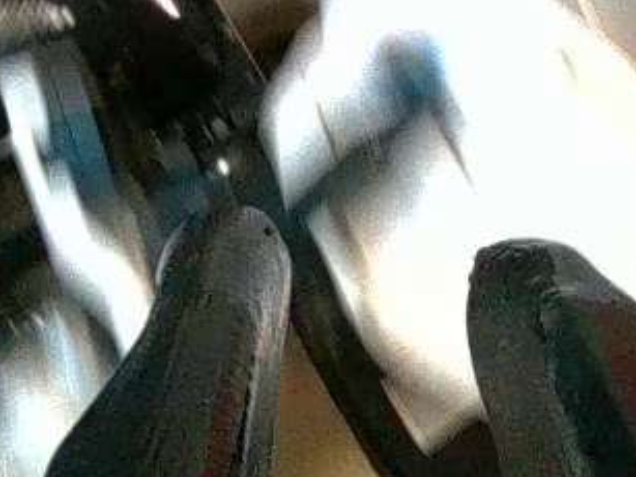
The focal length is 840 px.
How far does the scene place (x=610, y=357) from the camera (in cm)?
7.1

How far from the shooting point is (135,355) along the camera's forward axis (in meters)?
0.074

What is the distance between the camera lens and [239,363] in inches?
2.75

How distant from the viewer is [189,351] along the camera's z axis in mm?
68

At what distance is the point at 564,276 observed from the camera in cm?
8.3

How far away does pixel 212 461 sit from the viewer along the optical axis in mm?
63

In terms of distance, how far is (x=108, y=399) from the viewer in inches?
2.79

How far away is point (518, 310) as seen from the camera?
0.261ft

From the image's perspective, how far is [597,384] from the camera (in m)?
0.069

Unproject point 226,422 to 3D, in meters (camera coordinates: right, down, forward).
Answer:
(-0.007, 0.014, 0.066)

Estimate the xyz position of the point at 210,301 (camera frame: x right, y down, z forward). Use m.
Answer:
(-0.009, 0.005, 0.073)

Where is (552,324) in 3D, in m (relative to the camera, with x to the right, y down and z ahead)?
(0.021, 0.007, 0.074)
